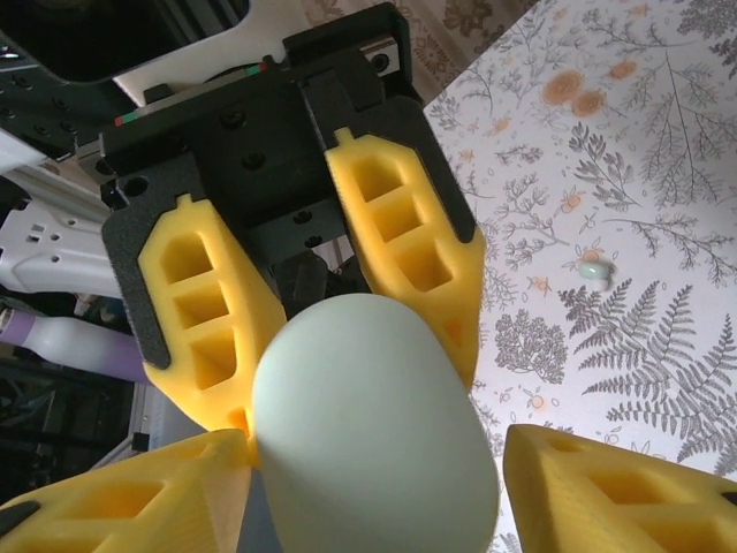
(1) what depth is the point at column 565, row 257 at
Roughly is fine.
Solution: 37 centimeters
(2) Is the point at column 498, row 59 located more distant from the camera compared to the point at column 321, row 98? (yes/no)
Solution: yes
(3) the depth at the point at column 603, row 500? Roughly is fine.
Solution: 6 centimeters
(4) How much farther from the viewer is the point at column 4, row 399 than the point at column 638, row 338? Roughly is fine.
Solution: 265 centimeters
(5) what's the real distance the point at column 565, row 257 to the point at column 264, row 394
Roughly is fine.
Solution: 34 centimeters
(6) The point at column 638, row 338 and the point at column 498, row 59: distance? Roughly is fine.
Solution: 37 centimeters
